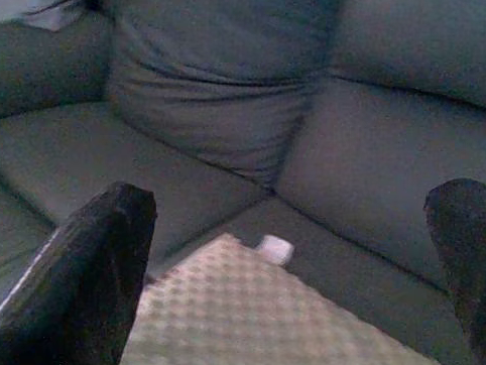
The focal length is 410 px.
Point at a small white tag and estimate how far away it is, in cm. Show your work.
Location: (276, 251)
Edge pixels: (260, 242), (291, 258)
Size in the image = sqrt((291 - 260)^2 + (258 - 242)^2) = 35 px
Real size ≈ 5.2 cm
Distance = focal length * real size / size in the image = 410 * 5.2 / 35 = 60.9 cm
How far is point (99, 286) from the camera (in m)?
0.07
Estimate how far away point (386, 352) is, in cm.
42.1
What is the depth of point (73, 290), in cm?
6.2
